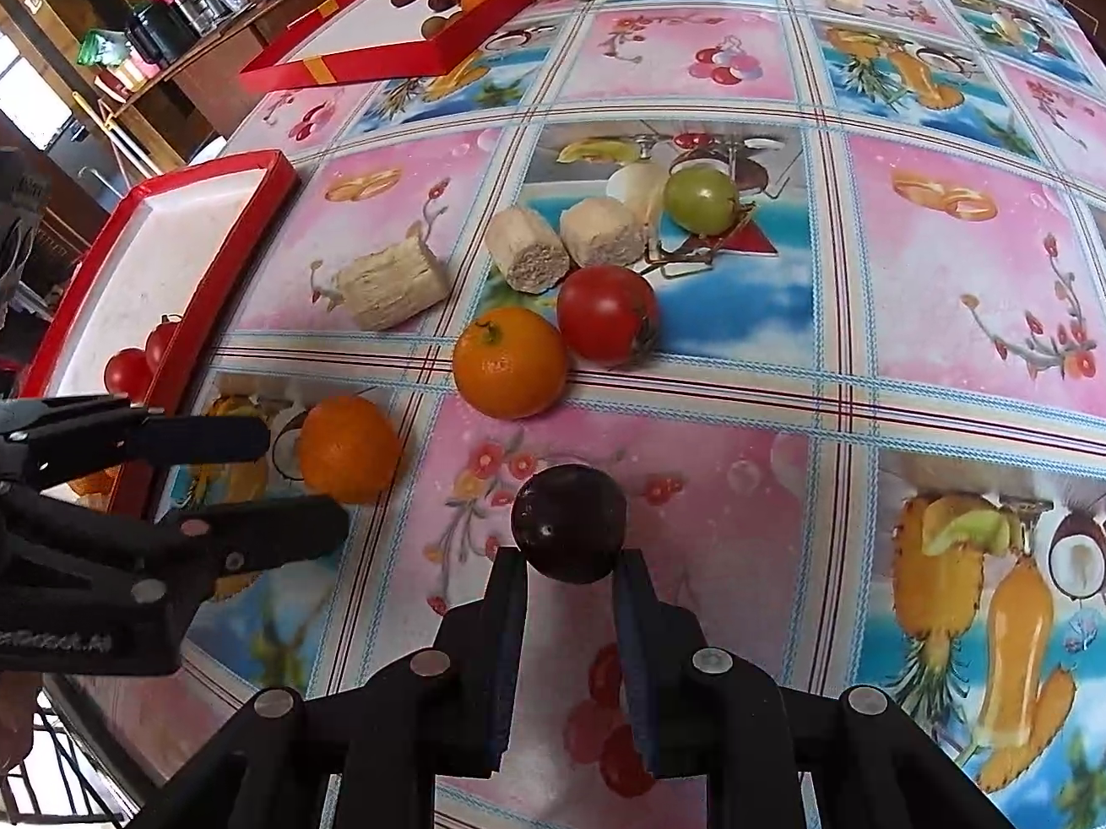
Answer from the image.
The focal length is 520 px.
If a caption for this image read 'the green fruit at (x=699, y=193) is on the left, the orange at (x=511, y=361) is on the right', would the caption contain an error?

yes

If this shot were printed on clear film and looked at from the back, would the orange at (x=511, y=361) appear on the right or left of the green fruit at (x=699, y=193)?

right

